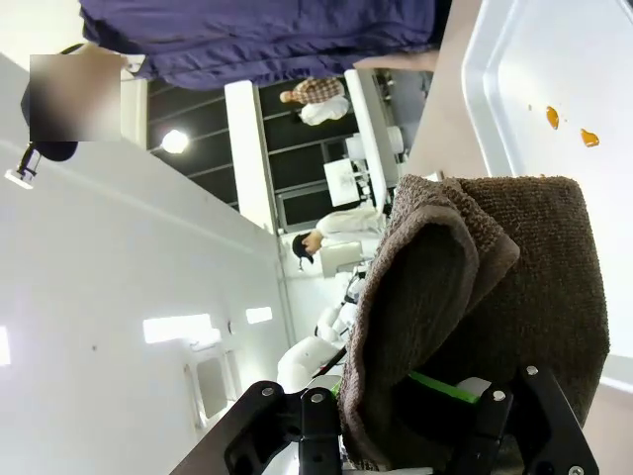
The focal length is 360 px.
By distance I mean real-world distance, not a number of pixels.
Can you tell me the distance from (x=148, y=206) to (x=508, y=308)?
3.046m

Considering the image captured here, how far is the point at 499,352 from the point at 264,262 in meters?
5.687

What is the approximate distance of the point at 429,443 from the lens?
104 mm

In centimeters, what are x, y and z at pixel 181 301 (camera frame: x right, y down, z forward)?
(-113.3, 46.3, 298.8)

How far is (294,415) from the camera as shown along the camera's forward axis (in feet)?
0.341

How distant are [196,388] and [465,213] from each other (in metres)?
3.144

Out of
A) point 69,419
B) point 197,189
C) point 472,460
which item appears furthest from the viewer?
point 197,189

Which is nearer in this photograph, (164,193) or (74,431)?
(74,431)

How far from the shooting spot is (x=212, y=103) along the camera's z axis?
21.367 ft

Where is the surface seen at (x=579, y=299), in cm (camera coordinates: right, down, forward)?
(10.4, 2.0, 11.2)

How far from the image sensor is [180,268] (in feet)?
10.206

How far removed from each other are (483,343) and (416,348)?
0.116 ft

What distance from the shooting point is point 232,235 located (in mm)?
4601

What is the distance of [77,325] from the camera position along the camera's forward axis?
1732mm

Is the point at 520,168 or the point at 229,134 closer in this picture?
the point at 520,168

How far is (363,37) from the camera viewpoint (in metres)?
0.527

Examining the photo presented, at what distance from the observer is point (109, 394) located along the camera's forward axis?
182.7 cm

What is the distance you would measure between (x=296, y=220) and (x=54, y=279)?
504.3cm

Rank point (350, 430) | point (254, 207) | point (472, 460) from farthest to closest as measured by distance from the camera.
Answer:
point (254, 207) → point (350, 430) → point (472, 460)

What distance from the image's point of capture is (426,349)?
0.340ft

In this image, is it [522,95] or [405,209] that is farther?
[522,95]

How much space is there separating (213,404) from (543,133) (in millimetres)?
3340

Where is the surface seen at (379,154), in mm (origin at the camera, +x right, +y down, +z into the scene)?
(369, -508, 1899)
